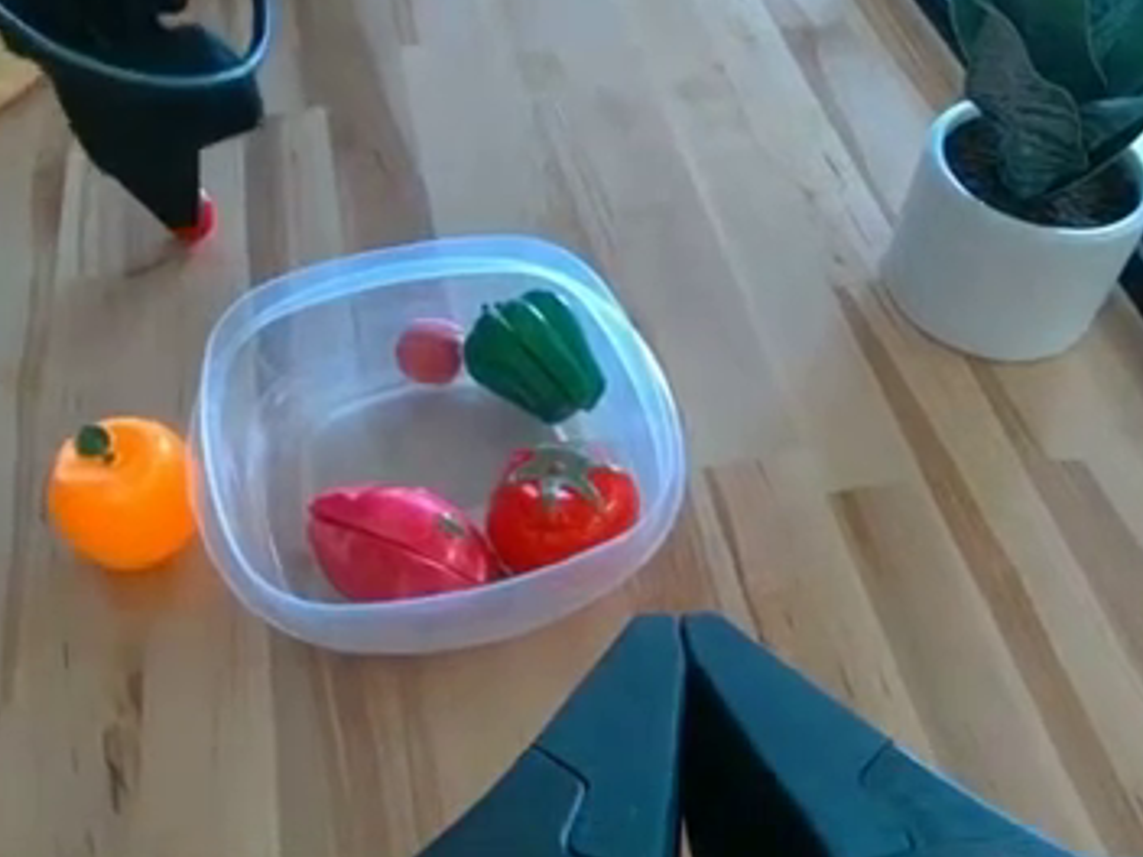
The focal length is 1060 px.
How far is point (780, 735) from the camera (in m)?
0.077
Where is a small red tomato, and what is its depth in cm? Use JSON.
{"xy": [563, 504], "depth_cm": 37.9}
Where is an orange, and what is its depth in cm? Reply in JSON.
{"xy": [125, 462], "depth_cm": 37.2}
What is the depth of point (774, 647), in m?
0.391
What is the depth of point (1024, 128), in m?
0.440
